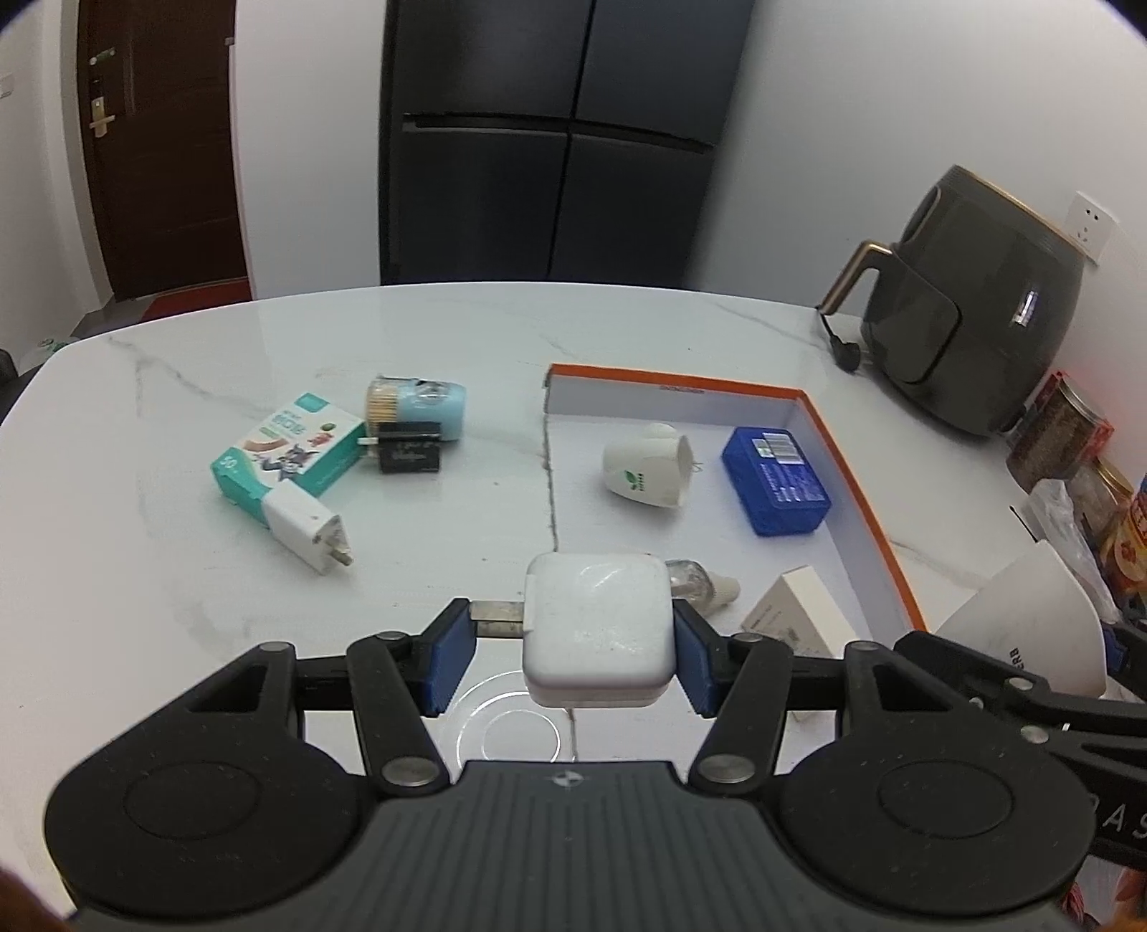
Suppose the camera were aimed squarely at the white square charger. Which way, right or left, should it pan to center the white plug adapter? left
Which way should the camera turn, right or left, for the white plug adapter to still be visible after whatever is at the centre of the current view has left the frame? left
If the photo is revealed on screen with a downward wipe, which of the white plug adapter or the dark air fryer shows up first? the dark air fryer
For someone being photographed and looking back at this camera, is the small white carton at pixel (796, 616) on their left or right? left
